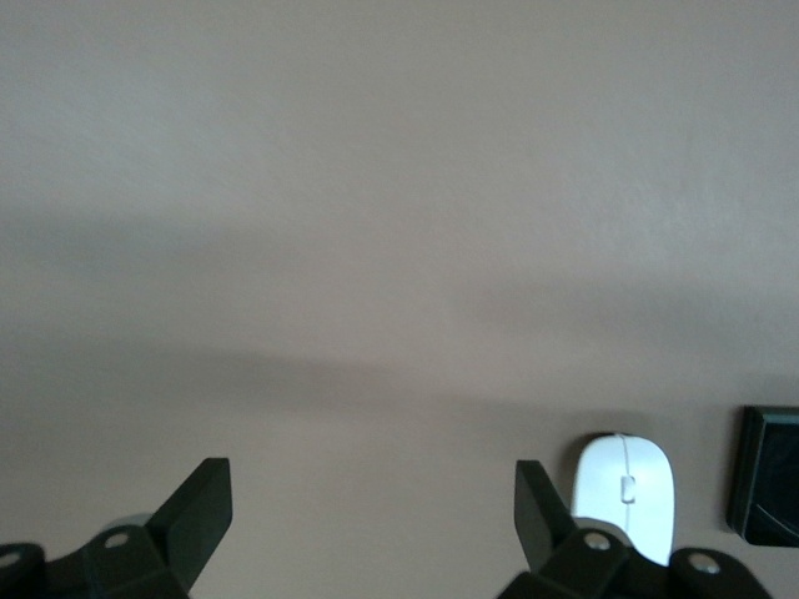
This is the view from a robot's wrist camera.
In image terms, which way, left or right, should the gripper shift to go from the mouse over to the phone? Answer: right
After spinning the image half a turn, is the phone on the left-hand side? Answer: yes
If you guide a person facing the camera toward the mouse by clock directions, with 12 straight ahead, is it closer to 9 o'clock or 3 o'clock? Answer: 9 o'clock
